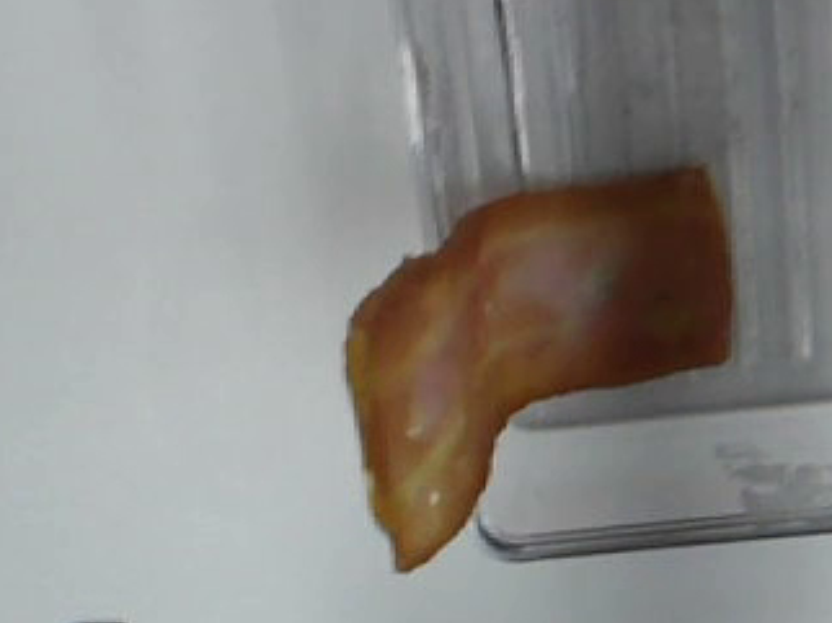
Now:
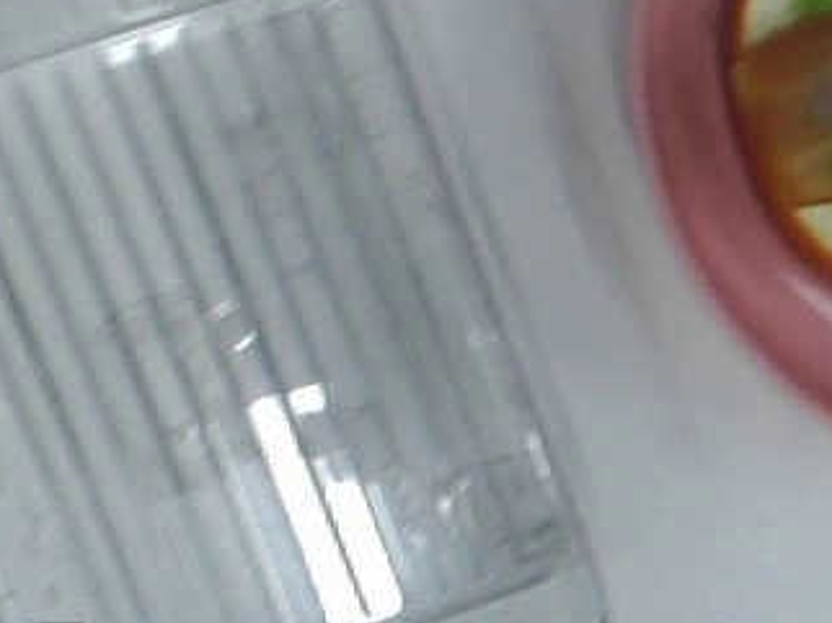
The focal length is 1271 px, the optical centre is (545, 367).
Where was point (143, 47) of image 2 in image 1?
out of view
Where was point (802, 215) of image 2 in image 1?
out of view
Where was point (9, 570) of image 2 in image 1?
[395, 213]
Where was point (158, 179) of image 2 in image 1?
out of view
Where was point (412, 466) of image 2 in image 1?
out of view
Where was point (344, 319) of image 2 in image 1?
out of view
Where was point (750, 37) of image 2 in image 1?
out of view
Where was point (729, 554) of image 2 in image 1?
out of view
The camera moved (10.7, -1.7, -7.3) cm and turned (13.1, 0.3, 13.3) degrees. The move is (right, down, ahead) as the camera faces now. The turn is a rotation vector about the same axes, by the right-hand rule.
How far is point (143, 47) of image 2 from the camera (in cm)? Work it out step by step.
Same point in image 1: out of view, so can't triangulate
Depth by eye: about 32.5 cm
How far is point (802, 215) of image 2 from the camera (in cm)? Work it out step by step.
Same point in image 1: out of view, so can't triangulate
Depth by eye: about 31.7 cm
